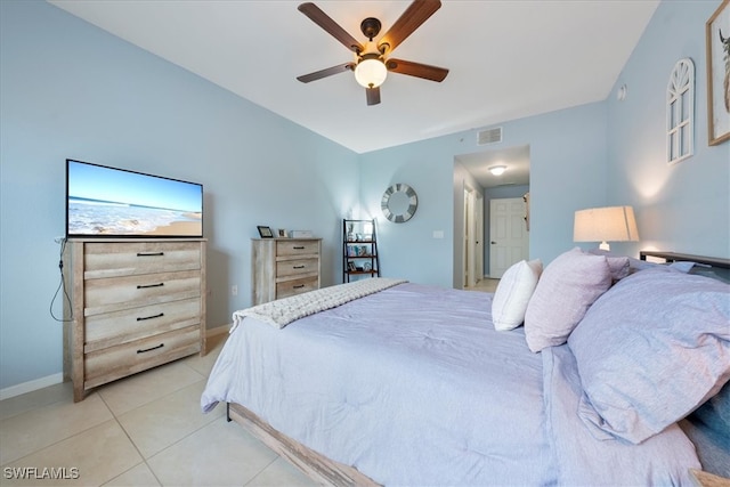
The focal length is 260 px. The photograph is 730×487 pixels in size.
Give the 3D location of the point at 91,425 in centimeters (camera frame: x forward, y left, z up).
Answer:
(144, 150, -100)

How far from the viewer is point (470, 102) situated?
2990 mm

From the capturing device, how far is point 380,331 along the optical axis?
3.95 feet

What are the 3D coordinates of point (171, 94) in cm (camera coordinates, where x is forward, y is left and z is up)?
(242, 177, 137)

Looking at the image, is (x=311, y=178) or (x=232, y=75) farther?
(x=311, y=178)

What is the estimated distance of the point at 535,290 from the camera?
1105 mm

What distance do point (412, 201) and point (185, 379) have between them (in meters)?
3.49

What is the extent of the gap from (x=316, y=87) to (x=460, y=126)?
6.62 feet

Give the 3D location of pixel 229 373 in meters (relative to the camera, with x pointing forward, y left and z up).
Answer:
(1.37, 0.70, -0.68)

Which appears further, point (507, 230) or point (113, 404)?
point (507, 230)

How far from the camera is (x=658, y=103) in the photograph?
1.74m

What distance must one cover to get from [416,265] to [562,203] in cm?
205

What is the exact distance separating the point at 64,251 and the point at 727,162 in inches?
145

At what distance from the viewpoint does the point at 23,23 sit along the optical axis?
67.9 inches

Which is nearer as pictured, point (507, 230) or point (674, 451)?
point (674, 451)

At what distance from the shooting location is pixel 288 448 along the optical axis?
1.20 meters

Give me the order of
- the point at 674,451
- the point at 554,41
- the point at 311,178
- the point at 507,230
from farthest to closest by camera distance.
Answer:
1. the point at 507,230
2. the point at 311,178
3. the point at 554,41
4. the point at 674,451

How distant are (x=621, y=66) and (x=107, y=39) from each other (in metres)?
4.34

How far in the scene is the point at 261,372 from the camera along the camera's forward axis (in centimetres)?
126

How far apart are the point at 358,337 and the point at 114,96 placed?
270cm

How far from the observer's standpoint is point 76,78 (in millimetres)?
1934

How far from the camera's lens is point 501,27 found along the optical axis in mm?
1953

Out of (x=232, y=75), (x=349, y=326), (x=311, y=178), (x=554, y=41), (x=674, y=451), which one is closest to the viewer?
(x=674, y=451)
